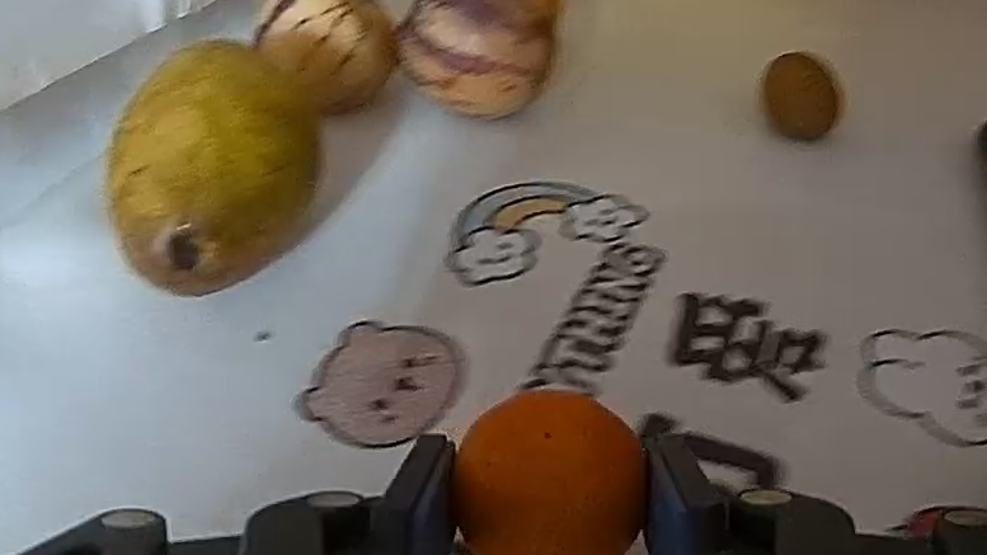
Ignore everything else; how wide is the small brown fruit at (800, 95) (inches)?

1.1

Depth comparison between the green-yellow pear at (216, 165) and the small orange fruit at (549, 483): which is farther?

green-yellow pear

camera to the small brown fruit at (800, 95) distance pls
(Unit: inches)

11.6

